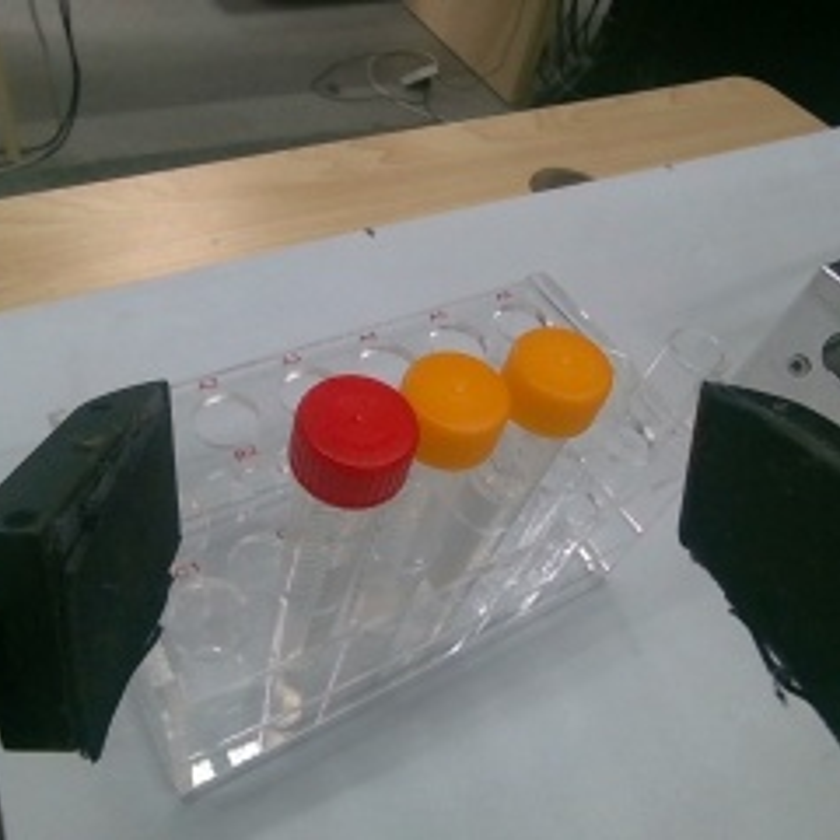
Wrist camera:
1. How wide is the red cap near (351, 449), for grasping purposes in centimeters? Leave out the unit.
2
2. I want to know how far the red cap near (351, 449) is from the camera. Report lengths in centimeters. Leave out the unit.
12
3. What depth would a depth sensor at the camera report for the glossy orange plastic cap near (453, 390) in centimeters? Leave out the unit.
14
